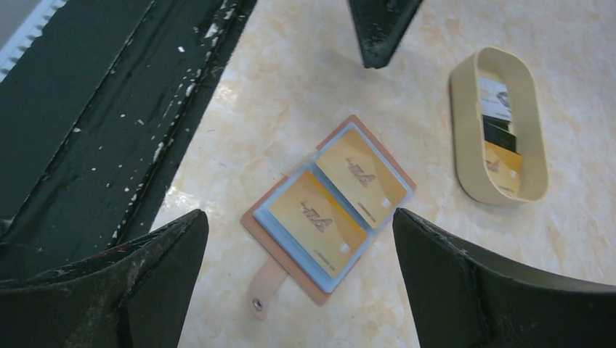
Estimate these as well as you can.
### is the surface at (134, 276) behind the surface at (48, 140) depth-wise
1) No 2) Yes
1) No

### Depth reading at the surface at (442, 288)?
1) 9.7 centimetres 2) 5.9 centimetres
1) 9.7 centimetres

### depth of the surface at (142, 218)
1) 13.7 centimetres 2) 24.0 centimetres
2) 24.0 centimetres

### Find the distance between the surface at (561, 157) and the camera.
1) 44.5 centimetres 2) 26.9 centimetres
1) 44.5 centimetres

### How far from the camera would you say the surface at (469, 25) is?
1) 44.3 centimetres 2) 66.9 centimetres 3) 153.0 centimetres 4) 101.2 centimetres
1) 44.3 centimetres

### quick q: the surface at (70, 237) under 30 centimetres from the cam?
1) Yes 2) No
1) Yes

